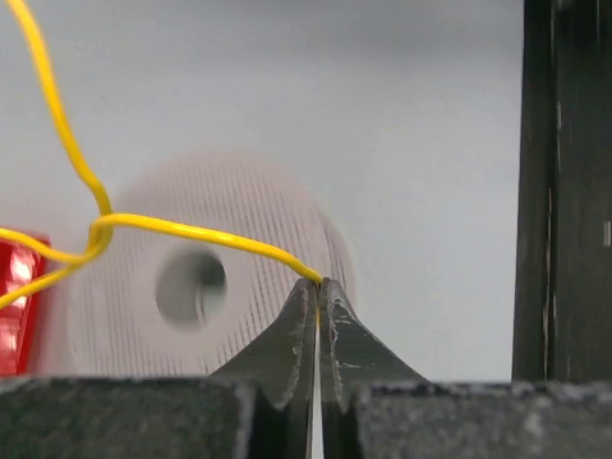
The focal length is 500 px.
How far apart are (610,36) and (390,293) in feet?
0.791

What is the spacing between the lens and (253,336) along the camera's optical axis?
1.011ft

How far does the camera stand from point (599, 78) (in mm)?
339

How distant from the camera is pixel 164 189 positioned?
362 mm

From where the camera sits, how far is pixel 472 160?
35.9 centimetres

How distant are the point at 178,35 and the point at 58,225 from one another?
215mm

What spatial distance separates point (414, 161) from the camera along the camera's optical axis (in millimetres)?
373

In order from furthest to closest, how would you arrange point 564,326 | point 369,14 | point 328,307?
point 369,14 > point 564,326 > point 328,307

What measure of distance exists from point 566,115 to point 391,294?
0.577 feet

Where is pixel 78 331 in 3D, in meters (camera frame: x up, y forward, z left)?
(-0.071, 0.353, 0.158)

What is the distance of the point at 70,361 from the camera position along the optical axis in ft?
1.406

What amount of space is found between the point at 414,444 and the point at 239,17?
49.0cm

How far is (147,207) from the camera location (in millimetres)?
362

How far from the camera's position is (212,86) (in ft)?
1.498

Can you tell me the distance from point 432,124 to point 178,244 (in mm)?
207

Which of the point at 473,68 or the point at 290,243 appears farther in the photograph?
the point at 473,68

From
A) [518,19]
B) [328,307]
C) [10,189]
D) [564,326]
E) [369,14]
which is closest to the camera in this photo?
[328,307]

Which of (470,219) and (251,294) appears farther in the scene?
(470,219)

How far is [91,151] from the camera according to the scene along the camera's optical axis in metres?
0.486

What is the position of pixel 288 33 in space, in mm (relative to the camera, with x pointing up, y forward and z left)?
(174, 444, 16)

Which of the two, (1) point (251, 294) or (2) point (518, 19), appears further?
(2) point (518, 19)

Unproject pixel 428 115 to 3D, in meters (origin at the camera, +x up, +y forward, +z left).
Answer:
(0.087, 0.379, -0.094)

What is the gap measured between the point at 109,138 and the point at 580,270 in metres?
0.418
